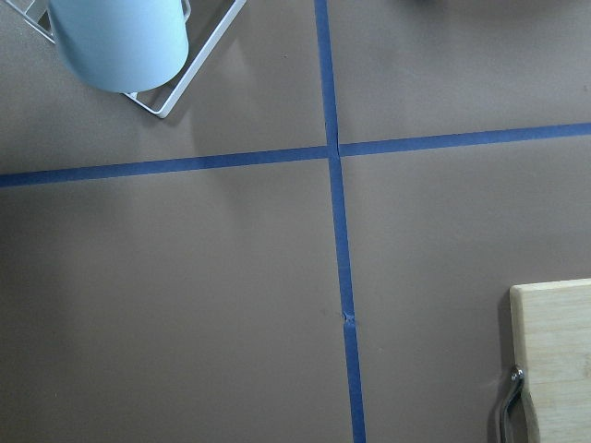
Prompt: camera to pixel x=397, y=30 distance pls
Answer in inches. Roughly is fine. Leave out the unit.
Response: 14

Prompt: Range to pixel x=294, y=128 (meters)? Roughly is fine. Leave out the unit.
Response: 0.34

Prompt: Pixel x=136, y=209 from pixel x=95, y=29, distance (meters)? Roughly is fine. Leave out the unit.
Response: 0.15

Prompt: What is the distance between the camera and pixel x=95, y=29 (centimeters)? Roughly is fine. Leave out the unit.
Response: 22

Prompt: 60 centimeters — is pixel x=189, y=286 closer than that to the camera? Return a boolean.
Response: true

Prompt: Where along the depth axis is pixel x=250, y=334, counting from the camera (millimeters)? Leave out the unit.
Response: 343

